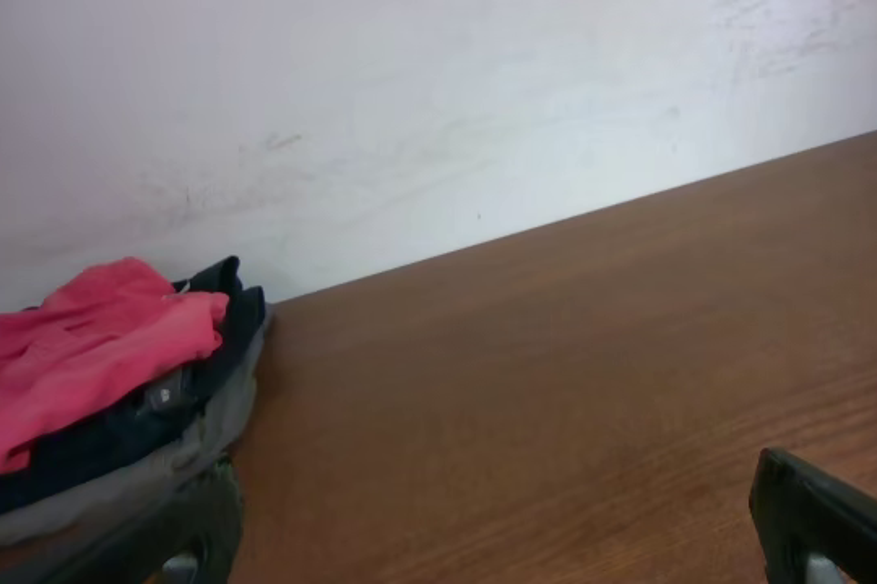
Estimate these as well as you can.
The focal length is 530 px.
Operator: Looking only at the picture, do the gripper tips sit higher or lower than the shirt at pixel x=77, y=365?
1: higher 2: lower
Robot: 2
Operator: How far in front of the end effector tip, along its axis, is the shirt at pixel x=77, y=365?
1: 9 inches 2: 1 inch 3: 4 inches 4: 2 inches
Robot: 1
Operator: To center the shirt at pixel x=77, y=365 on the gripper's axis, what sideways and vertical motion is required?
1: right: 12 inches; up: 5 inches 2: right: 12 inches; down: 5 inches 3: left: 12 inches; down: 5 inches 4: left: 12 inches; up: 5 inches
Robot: 3
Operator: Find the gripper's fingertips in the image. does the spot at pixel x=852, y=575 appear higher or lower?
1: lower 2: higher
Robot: 1
